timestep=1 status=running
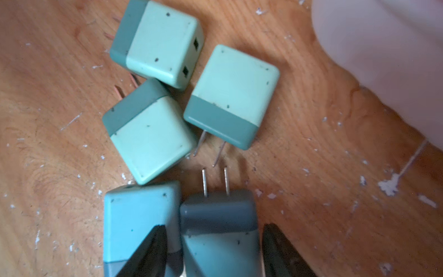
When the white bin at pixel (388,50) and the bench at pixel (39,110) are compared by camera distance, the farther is the bench.
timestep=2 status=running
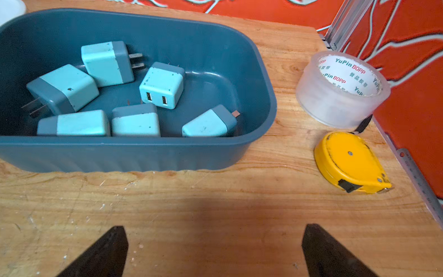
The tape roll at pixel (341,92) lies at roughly 21.9 centimeters from the camera.
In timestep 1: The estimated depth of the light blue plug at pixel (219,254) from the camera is 9.3 centimeters.
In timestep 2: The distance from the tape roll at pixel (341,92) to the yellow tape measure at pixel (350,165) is 7.9 centimeters.
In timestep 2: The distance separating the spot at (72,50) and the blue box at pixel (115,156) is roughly 16.3 centimeters.
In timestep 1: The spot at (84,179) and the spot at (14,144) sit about 6.8 centimeters from each other.
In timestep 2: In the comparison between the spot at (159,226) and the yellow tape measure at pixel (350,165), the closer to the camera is the spot at (159,226).
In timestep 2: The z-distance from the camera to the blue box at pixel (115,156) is 14.2 centimeters.
